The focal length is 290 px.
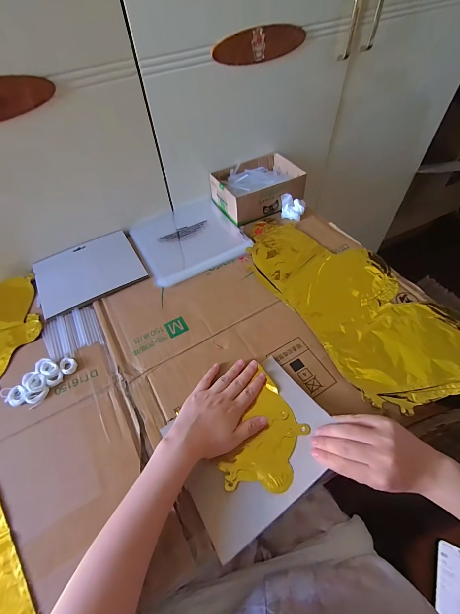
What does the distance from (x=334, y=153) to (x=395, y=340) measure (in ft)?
4.608

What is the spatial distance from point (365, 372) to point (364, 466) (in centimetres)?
15.3

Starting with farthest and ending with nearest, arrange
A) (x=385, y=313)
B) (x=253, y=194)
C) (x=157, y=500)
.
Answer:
(x=253, y=194) → (x=385, y=313) → (x=157, y=500)

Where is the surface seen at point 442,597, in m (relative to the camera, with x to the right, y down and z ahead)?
(0.391, 0.535, 0.525)

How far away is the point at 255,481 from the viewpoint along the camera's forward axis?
0.337 metres

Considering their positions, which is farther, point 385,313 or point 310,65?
point 310,65

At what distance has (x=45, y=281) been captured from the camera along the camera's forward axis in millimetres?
568

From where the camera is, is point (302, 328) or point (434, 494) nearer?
point (434, 494)

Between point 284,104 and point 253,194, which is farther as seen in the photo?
point 284,104

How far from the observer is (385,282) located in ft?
1.727

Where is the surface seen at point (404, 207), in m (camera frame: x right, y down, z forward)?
(0.761, -0.434, 1.247)

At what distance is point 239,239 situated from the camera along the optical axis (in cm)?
61.3

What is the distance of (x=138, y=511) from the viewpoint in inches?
11.48

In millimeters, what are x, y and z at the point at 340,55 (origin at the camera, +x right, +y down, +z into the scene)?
(235, -534, 607)

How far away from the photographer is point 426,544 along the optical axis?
56.7 centimetres

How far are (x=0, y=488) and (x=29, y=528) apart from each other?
6.8cm

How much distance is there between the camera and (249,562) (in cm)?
44.5

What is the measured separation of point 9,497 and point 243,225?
23.39 inches

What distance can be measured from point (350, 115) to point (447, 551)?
162.7cm

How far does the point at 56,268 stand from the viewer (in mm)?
588

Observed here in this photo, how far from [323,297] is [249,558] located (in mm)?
437

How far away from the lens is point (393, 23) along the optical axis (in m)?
1.075

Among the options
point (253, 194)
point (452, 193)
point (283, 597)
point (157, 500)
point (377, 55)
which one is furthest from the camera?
point (452, 193)
